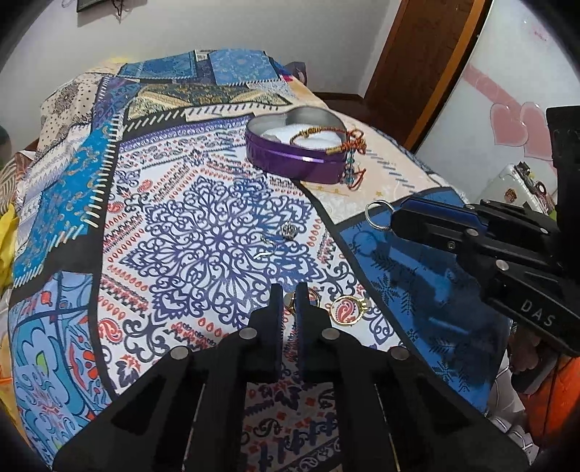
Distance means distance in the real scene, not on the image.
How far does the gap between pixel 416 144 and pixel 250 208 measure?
4.014ft

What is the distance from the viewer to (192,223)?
15.2 cm

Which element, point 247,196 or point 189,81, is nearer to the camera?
point 247,196

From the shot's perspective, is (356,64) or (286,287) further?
(356,64)

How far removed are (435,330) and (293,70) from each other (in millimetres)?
1512

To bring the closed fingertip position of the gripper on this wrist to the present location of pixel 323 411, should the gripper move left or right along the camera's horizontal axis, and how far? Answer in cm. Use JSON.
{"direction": "right", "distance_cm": 1.7}

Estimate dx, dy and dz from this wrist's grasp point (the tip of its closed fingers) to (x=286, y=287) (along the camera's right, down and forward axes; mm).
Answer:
(-2, -2, 5)

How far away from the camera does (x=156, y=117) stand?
0.688 ft

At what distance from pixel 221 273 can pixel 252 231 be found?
3.9cm

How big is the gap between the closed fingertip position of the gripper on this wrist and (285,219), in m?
0.057

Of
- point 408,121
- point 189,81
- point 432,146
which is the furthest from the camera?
point 408,121

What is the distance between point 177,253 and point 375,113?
217.7 cm

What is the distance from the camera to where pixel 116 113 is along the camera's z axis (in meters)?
0.198

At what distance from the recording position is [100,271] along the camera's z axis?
10.4cm

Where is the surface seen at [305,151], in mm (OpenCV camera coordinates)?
(12, -68, 173)

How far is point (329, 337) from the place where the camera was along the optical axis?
76 mm

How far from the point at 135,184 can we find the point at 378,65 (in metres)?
2.203

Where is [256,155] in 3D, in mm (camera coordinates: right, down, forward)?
(-31, -72, 193)

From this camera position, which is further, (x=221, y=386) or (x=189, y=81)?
(x=189, y=81)

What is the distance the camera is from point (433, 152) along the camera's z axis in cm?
96.5

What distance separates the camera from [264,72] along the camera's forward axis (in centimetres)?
54.6

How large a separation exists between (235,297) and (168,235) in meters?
0.068

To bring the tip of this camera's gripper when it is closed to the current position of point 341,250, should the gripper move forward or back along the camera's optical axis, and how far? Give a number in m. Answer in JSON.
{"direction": "forward", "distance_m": 0.024}

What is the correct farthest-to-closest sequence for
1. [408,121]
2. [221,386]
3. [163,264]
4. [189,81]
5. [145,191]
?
1. [408,121]
2. [189,81]
3. [145,191]
4. [163,264]
5. [221,386]

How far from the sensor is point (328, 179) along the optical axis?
0.629 ft

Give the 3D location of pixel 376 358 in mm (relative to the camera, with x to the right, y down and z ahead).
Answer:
(30, 44, 65)

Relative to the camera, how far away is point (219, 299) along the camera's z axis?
0.407 feet
